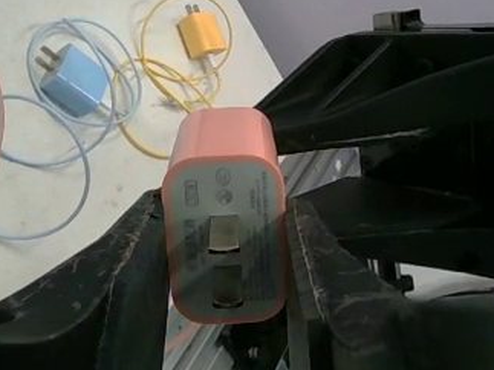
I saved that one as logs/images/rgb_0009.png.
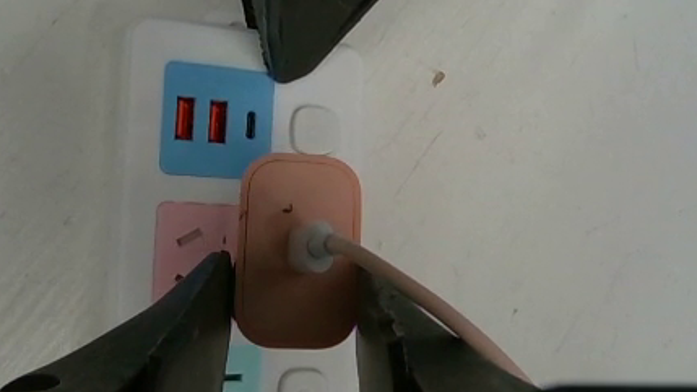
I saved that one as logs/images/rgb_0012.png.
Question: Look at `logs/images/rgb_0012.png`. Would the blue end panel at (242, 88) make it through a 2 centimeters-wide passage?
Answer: No.

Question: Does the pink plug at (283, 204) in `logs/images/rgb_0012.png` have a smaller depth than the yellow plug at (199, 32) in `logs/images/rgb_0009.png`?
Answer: Yes.

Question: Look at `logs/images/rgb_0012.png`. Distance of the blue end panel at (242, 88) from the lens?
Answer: 19.3 centimeters.

